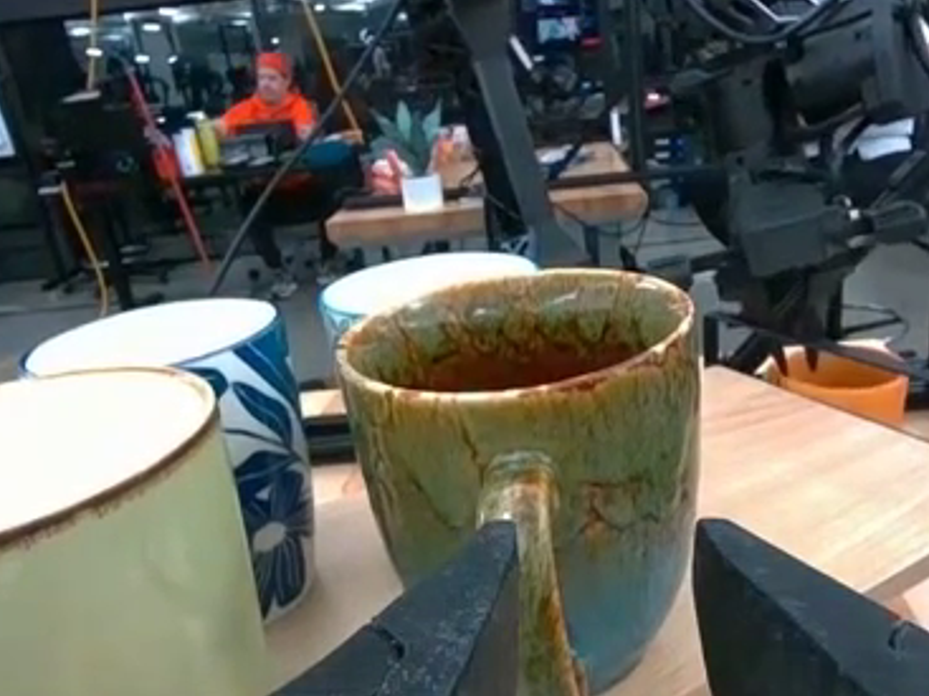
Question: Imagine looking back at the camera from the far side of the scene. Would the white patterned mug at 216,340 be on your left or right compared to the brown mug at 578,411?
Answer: right

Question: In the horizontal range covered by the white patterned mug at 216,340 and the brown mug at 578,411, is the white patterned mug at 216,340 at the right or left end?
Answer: left

